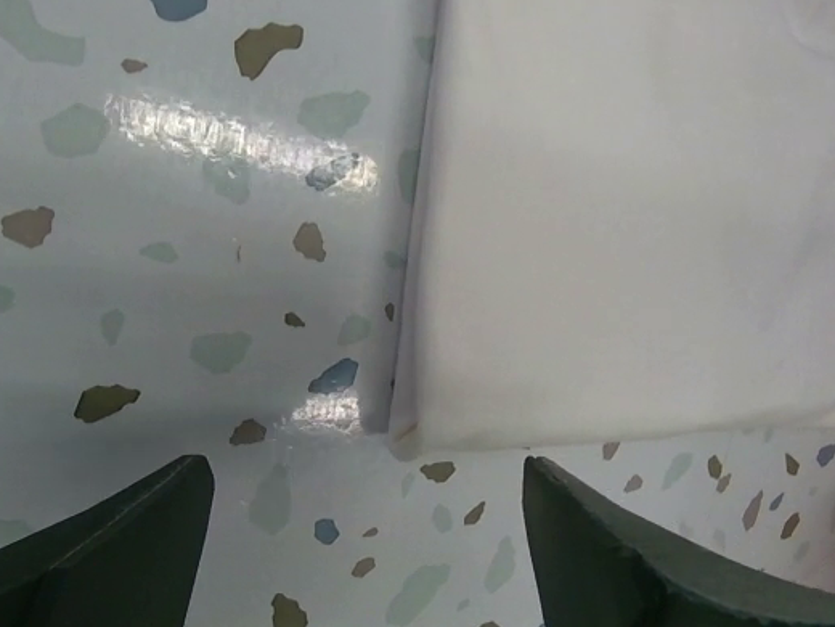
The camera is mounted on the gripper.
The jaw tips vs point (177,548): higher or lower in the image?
higher

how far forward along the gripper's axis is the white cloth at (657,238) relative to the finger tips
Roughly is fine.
9 centimeters

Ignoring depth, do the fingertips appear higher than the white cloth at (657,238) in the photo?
no

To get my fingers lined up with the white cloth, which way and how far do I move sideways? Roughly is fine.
right 10 centimeters

